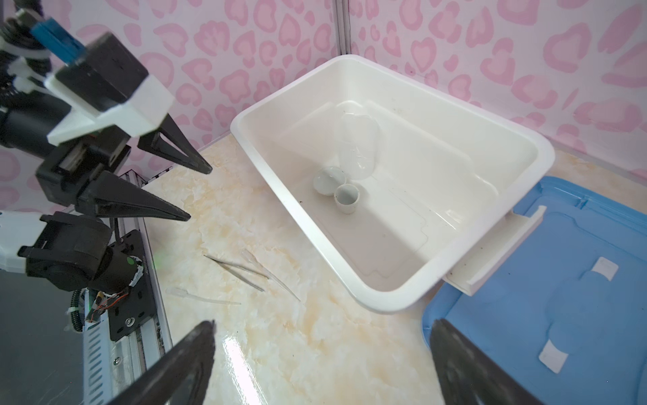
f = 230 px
<question>The flat blue lid @ (560, 298) closer than 22 cm to the fingertips? Write 1 for yes and 0 for no.</question>
<answer>0</answer>
